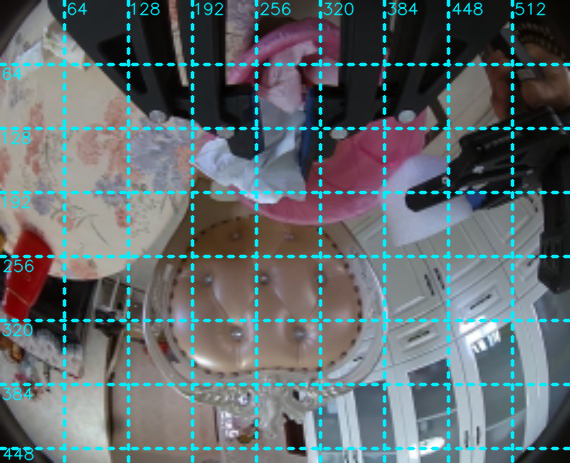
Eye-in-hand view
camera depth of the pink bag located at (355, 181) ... 304mm
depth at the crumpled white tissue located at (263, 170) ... 104mm
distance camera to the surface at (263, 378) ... 383mm
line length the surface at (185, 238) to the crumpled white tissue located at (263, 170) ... 457mm
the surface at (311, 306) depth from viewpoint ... 427mm
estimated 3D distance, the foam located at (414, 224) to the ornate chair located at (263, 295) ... 338mm
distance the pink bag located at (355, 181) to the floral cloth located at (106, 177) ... 368mm
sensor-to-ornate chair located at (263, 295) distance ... 426mm
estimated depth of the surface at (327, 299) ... 442mm
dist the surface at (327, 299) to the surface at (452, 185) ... 380mm
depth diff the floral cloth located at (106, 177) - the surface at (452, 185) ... 129mm
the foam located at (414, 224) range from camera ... 153mm
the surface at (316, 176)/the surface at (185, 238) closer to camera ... the surface at (316, 176)
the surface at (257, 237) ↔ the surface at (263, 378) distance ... 319mm
